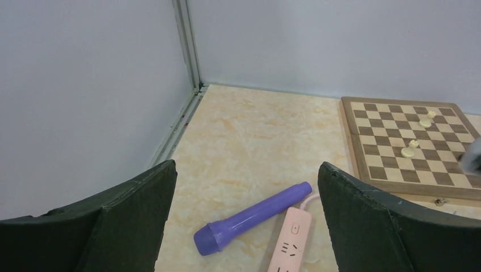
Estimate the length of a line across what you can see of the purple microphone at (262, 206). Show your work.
True size: about 21.7 cm
Edges: (197, 247), (299, 183)
Apparent size = sqrt((299 - 197)^2 + (247 - 183)^2) = 120 px
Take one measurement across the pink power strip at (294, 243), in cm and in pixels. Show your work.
True size: about 4.4 cm
Edges: (278, 238), (305, 247)
Apparent size = sqrt((305 - 278)^2 + (247 - 238)^2) = 28 px
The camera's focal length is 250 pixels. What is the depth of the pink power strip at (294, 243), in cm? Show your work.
Depth = focal length * true size / apparent size = 250 * 4.4 / 28 = 39.3 cm
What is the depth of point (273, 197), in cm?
45.0
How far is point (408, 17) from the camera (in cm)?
53.4
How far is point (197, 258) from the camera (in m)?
0.41
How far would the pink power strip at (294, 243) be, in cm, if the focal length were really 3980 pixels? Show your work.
Depth = focal length * true size / apparent size = 3980 * 4.4 / 28 = 625.4 cm
